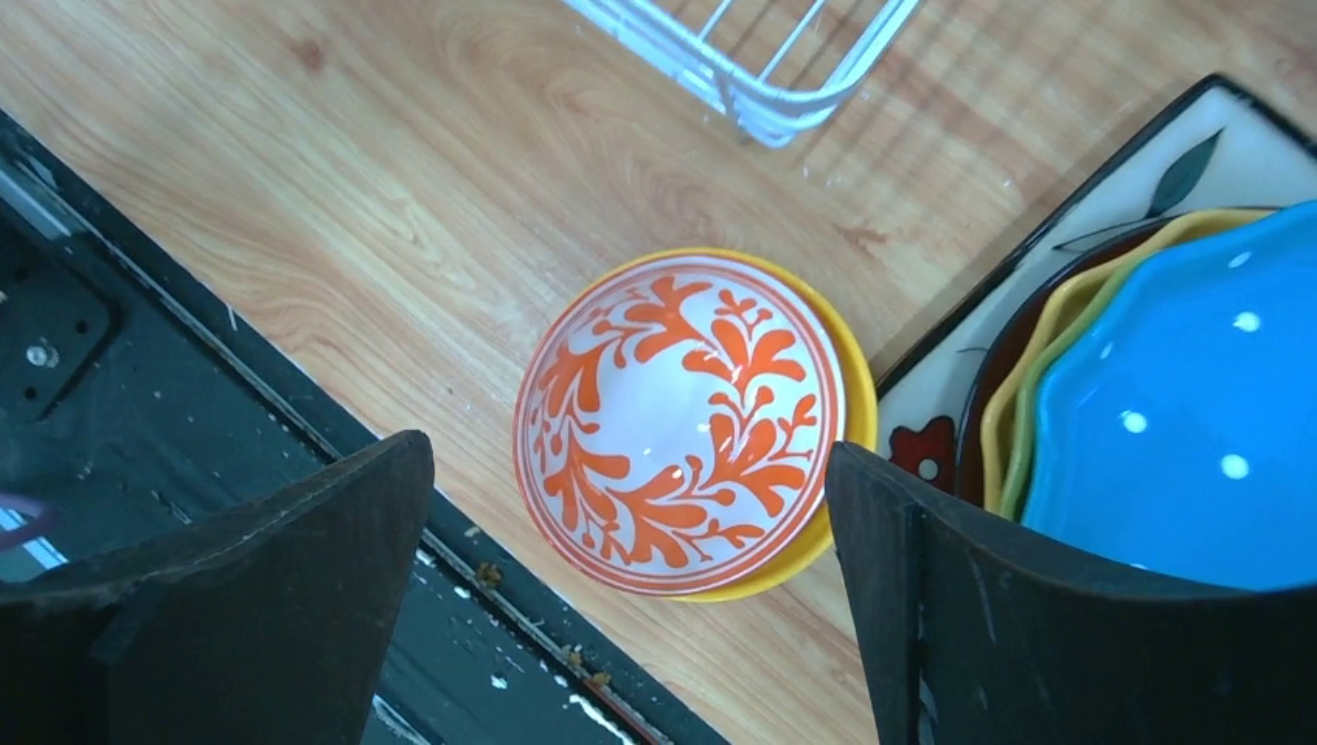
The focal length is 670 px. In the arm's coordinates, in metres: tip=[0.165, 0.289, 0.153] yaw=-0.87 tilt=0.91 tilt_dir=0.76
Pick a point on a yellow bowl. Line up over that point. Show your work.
Yellow bowl: pixel (1077, 303)
Going straight down, the gripper lands at: (665, 422)
Offset right in the picture ≈ 0.142 m
Offset up in the picture ≈ 0.041 m
Picture right, in the arm's axes = (cos(yaw), sin(yaw)) = (cos(-0.87), sin(-0.87)) = (0.645, -0.764)
Picture up, in the arm's axes = (-sin(yaw), cos(yaw)) = (0.764, 0.645)
Move = offset right · picture right + offset up · picture up = 0.142 · (0.645, -0.764) + 0.041 · (0.764, 0.645) = (0.123, -0.082) m
New position = tip + move = (0.165, 0.289) + (0.123, -0.082) = (0.288, 0.207) m
Distance to move = √(0.123² + (-0.082)²) = 0.148 m
Lined up to begin with (within 0.02 m)? 0.148 ≥ 0.02, so no
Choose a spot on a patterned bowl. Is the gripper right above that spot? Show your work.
Patterned bowl: pixel (698, 368)
Going straight down, the gripper lands at: (665, 422)
Offset right in the picture ≈ 0.013 m
Offset up in the picture ≈ 0.022 m
Picture right, in the arm's axes = (cos(yaw), sin(yaw)) = (cos(-0.87), sin(-0.87)) = (0.645, -0.764)
Picture up, in the arm's axes = (-sin(yaw), cos(yaw)) = (0.764, 0.645)
Move = offset right · picture right + offset up · picture up = 0.013 · (0.645, -0.764) + 0.022 · (0.764, 0.645) = (0.025, 0.004) m
New position = tip + move = (0.165, 0.289) + (0.025, 0.004) = (0.190, 0.293) m
Distance to move = √(0.025² + 0.004²) = 0.025 m
Lined up (within 0.02 m)? 0.025 ≥ 0.02, so no
